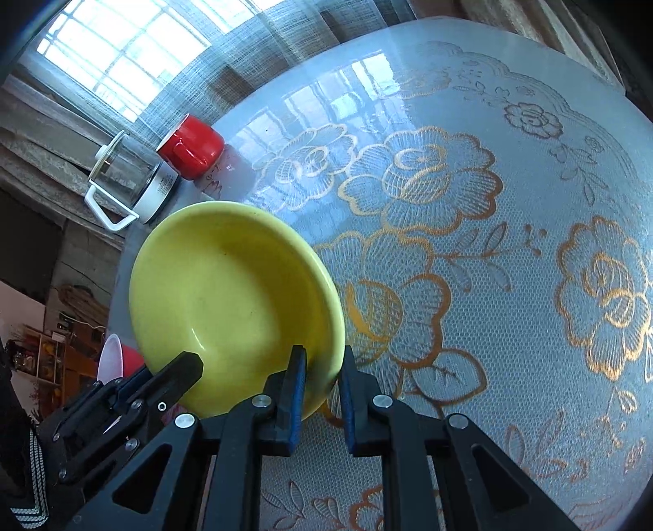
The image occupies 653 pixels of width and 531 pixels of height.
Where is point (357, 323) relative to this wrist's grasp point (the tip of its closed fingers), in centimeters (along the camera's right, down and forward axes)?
(1.9, -1.5, 0.7)

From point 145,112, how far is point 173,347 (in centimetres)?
91.0

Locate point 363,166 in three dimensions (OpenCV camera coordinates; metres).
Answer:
(0.033, -0.092, 0.179)

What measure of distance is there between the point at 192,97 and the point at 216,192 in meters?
0.659

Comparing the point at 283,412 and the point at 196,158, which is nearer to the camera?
the point at 283,412

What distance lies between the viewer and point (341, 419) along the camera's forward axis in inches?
4.72

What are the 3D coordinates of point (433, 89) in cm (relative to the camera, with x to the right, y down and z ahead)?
(11.4, -19.7, 17.7)

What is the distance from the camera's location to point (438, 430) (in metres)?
0.064

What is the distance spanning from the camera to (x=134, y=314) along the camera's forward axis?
0.124 metres

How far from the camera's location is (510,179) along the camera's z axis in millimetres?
116

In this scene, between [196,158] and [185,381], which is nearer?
[185,381]

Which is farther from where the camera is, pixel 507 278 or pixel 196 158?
pixel 196 158

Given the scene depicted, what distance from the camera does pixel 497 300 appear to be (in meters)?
0.103

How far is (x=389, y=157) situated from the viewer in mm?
169

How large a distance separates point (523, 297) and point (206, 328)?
18.5 centimetres

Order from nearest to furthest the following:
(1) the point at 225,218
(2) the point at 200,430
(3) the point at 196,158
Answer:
(2) the point at 200,430 → (1) the point at 225,218 → (3) the point at 196,158

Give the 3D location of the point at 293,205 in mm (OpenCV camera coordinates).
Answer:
(-23, -65, 199)

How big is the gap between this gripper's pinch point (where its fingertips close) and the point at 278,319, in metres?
0.034

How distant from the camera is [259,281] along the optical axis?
5.60 inches

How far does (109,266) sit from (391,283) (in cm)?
165.5

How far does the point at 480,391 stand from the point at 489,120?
0.652ft

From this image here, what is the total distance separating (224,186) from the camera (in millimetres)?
281

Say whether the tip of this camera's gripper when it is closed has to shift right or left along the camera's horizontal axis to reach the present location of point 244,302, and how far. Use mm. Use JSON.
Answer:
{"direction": "left", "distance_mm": 47}

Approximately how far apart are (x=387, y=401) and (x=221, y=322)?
0.114 metres

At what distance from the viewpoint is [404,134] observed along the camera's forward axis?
0.563 ft

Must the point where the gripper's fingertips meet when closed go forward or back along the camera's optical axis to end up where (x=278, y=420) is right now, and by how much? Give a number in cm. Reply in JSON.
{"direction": "back", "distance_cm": 5.8}

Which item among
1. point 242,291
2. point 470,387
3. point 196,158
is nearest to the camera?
point 470,387
